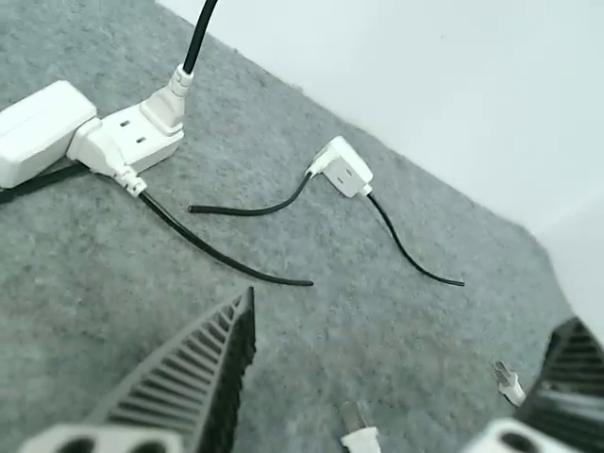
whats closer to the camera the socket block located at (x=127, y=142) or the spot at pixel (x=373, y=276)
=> The socket block located at (x=127, y=142).
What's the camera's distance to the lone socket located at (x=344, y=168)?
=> 36.9 cm.
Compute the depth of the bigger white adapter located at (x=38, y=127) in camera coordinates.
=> 18.0 cm.
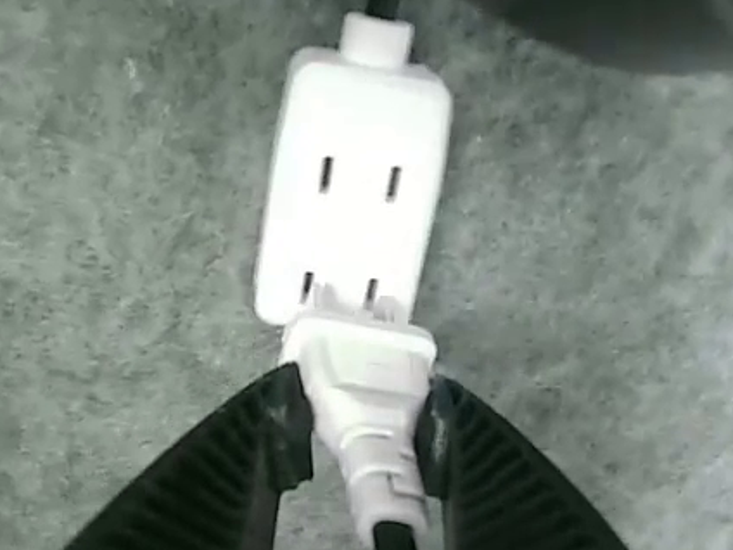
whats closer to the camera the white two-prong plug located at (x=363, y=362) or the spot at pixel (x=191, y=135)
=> The white two-prong plug located at (x=363, y=362).
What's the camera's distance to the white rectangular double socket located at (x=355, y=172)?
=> 13.6 cm.
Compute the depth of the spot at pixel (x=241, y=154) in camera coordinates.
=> 15.3 cm.
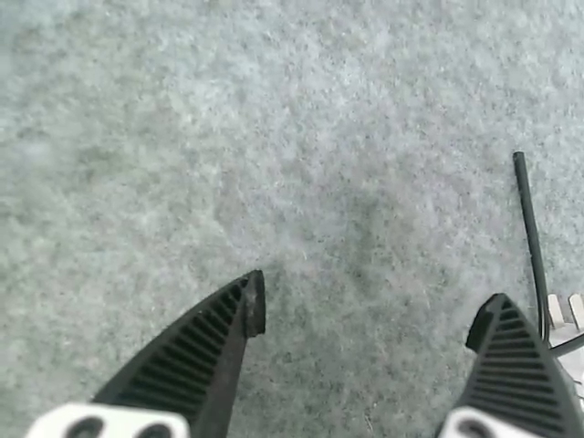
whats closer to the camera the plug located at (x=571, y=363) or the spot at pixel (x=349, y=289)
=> The spot at pixel (x=349, y=289).
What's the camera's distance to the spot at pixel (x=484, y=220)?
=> 19.3 cm.
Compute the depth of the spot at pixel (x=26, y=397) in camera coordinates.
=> 11.5 cm.
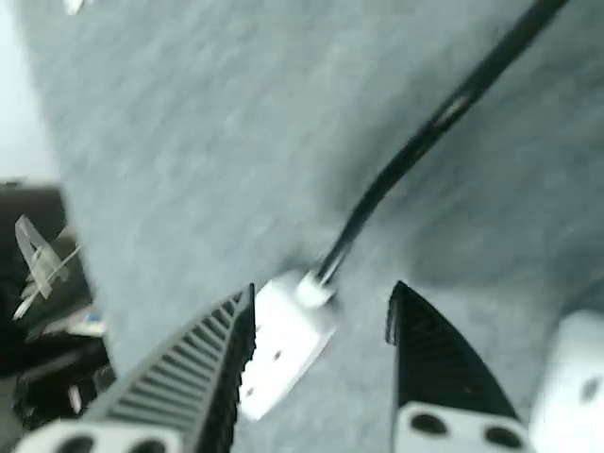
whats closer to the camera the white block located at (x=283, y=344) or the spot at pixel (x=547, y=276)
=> The spot at pixel (x=547, y=276).
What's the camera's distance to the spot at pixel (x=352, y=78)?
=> 14.5 cm.
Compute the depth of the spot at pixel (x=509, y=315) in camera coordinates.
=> 12.6 cm.
